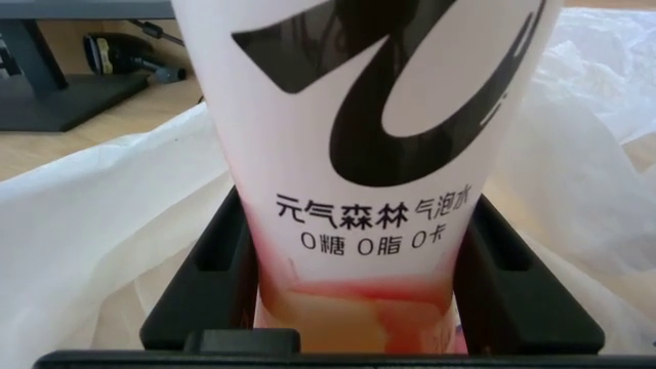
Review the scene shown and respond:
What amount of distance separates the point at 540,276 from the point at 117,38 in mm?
605

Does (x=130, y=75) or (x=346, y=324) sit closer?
(x=346, y=324)

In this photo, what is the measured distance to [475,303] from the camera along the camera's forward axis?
0.275 feet

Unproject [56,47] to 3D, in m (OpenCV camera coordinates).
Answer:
(-0.389, -0.196, 0.477)

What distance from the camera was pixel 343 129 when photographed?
5.5 centimetres

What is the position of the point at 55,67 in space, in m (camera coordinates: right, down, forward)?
(-0.348, -0.150, 0.425)

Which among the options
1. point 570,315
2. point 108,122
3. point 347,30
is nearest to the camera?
point 347,30

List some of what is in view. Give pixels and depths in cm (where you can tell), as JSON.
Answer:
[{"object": "bag", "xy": [92, 236]}, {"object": "bottle", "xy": [370, 154], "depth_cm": 5.7}]

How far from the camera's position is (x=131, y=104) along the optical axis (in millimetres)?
413

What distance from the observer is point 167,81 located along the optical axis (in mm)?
472

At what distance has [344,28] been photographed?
4.7cm

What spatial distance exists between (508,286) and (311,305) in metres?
0.05

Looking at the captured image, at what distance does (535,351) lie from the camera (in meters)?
0.06

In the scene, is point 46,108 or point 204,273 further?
point 46,108

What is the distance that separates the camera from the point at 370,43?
0.156 ft

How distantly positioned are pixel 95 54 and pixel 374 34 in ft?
1.97

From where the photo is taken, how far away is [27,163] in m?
0.30

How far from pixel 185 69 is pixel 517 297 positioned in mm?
529
